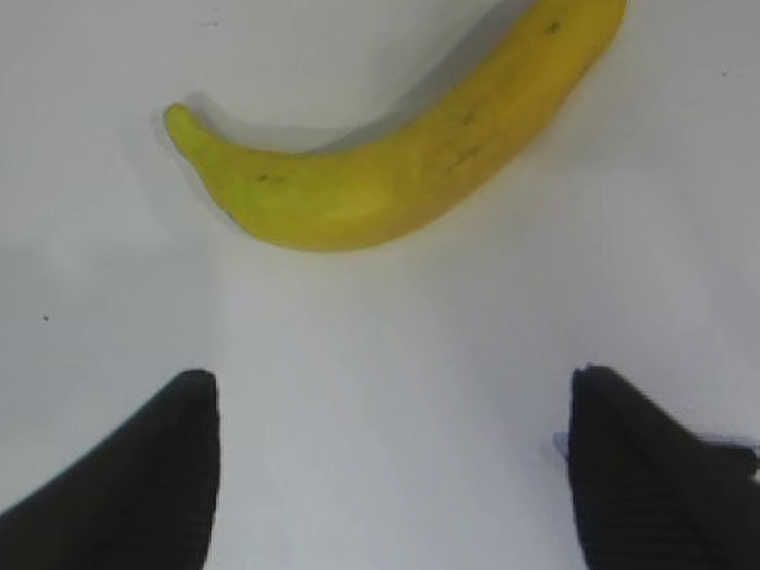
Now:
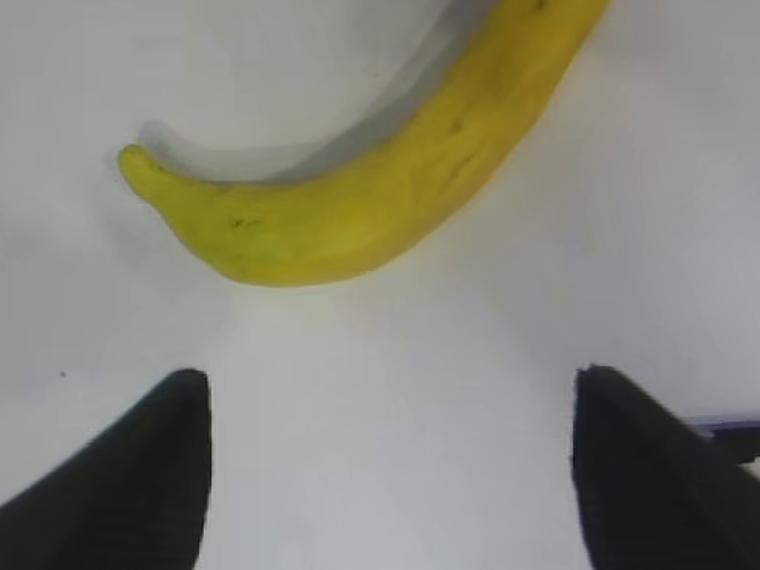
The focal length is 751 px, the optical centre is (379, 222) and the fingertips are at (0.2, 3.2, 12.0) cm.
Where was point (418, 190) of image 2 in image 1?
[428, 172]
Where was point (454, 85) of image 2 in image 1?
[470, 84]
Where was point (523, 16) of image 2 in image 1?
[539, 32]
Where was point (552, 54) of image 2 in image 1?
[559, 70]
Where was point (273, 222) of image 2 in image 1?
[296, 180]
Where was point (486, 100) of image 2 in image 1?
[498, 100]
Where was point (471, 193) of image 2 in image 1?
[474, 184]
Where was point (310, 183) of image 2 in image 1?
[333, 155]
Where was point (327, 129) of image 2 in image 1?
[352, 119]
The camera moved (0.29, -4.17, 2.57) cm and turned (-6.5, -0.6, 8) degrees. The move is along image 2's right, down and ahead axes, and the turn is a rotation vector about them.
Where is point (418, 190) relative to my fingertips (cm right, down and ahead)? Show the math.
Same point in image 1: (428, 172)
Lens distortion: small
With the camera's turn undone = (428, 172) rotated by (6.5, 0.6, -8) degrees = (423, 79)
Parallax in y = 79 − 190 = -111 px
Pixels from centre = 79 − 222 = -143 px
Depth = (focal length × move down − pixels from centre × move ahead) / parallax = (751 × (-4.17) − (-143) × 2.57) / (-111) = (-3131.67 − (-367.51)) / (-111) = -2764.16 / (-111) = 24.9 cm
Right of the camera = (x − centre x) × depth / focal length = (418 − 379) × 24.9 / 751 = 1.3 cm
Down from the camera = (y − centre y) × depth / focal length = (190 − 222) × 24.9 / 751 = -1.1 cm
From the fingertips = (right, down, depth) − fingertips = (1.3, -1.1, 24.9) − (0.2, 3.2, 12.0) = (1.1, -4.3, 12.9) cm
Would the fingertips close on that exact spot? no
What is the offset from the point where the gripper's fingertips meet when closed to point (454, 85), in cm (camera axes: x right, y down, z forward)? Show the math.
Same point in image 1: (470, 84)
Lens distortion: small
With the camera's turn undone = (470, 84) rotated by (6.5, 0.6, -8) degrees = (454, -19)
Parallax in y = -19 − 85 = -104 px
Pixels from centre = -19 − 222 = -241 px
Depth = (focal length × move down − pixels from centre × move ahead) / parallax = (751 × (-4.17) − (-241) × 2.57) / (-104) = (-3131.67 − (-619.37)) / (-104) = -2512.3 / (-104) = 24.2 cm
Right of the camera = (x − centre x) × depth / focal length = (454 − 379) × 24.2 / 751 = 2.4 cm
Down from the camera = (y − centre y) × depth / focal length = (85 − 222) × 24.2 / 751 = -4.4 cm
From the fingertips = (right, down, depth) − fingertips = (2.4, -4.4, 24.2) − (0.2, 3.2, 12.0) = (2.2, -7.6, 12.2) cm
Would the fingertips close on that exact spot? no
